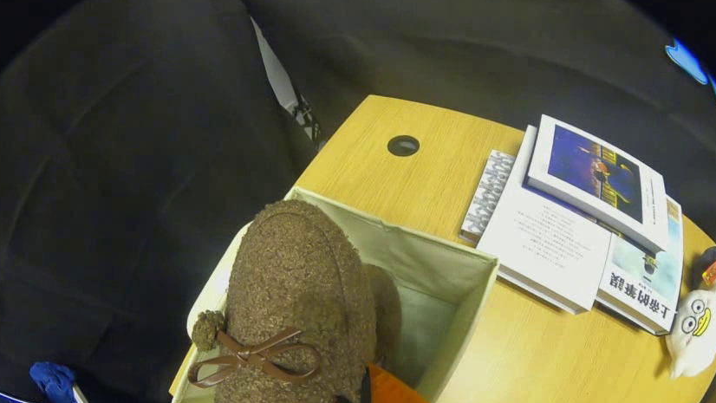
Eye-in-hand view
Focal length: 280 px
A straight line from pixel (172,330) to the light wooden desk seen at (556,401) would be ninety-seven centimetres long.
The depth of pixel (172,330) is sixty-six centimetres.
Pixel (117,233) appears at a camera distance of fifty centimetres.
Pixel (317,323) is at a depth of ten centimetres.
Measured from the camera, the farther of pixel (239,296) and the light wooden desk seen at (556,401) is the light wooden desk seen at (556,401).
